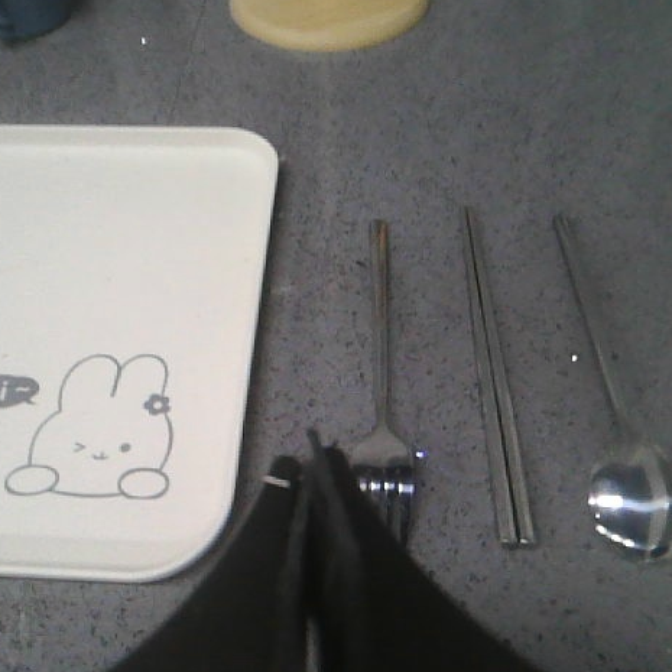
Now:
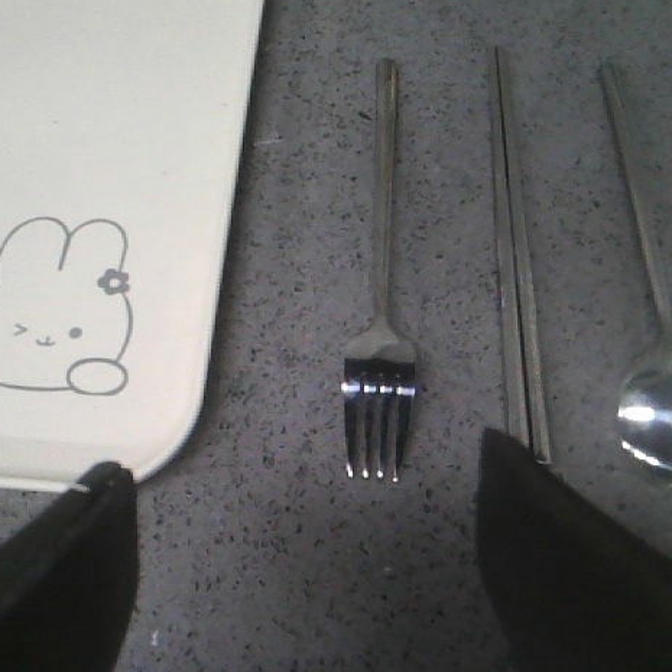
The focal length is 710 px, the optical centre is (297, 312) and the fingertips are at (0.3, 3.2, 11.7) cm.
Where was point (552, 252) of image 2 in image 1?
[525, 366]
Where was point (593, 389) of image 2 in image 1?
[567, 480]
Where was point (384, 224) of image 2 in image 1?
[381, 349]
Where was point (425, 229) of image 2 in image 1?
[416, 351]
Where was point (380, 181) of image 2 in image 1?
[377, 314]
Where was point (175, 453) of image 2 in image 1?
[210, 546]
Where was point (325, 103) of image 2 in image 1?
[329, 255]
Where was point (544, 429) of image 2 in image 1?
[527, 515]
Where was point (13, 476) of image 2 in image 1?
[73, 570]
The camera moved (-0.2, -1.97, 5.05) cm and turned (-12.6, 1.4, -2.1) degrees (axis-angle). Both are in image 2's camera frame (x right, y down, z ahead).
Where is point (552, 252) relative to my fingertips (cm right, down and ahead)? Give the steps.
Match in image 1: (525, 366)
Lens distortion: small
With the camera's turn undone = (525, 366) rotated by (12.6, -1.4, 2.1) degrees = (508, 217)
Parallax in x = 508 - 552 = -44 px
Pixels from centre = 508 - 297 = 211 px
Depth = (focal length * move right - pixels from centre * move ahead) / parallax = (710 * (-0.2) - 211 * 5.05) / (-44) = (-142 - 1065.55) / (-44) = -1207.55 / (-44) = 27.4 cm
Right of the camera = (x - centre x) * depth / focal length = (552 - 297) * 27.4 / 710 = 9.8 cm
Down from the camera = (y - centre y) * depth / focal length = (252 - 312) * 27.4 / 710 = -2.3 cm
Offset = (right, down, depth) - fingertips = (9.8, -2.3, 27.4) - (0.3, 3.2, 11.7) = (9.5, -5.5, 15.7) cm
Is that point where the fingertips would close? no
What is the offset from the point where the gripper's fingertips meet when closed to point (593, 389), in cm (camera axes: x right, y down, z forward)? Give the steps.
Match in image 1: (567, 480)
Lens distortion: small
With the camera's turn undone = (567, 480) rotated by (12.6, -1.4, 2.1) degrees = (537, 329)
Parallax in y = 329 - 389 = -60 px
Pixels from centre = 329 - 312 = 17 px
Depth = (focal length * move down - pixels from centre * move ahead) / parallax = (710 * (-1.97) - 17 * 5.05) / (-60) = (-1398.7 - 85.85) / (-60) = -1484.55 / (-60) = 24.7 cm
Right of the camera = (x - centre x) * depth / focal length = (593 - 297) * 24.7 / 710 = 10.3 cm
Down from the camera = (y - centre y) * depth / focal length = (389 - 312) * 24.7 / 710 = 2.7 cm
Offset = (right, down, depth) - fingertips = (10.3, 2.7, 24.7) - (0.3, 3.2, 11.7) = (10.0, -0.5, 13.0) cm
Is that point where the fingertips would close? no
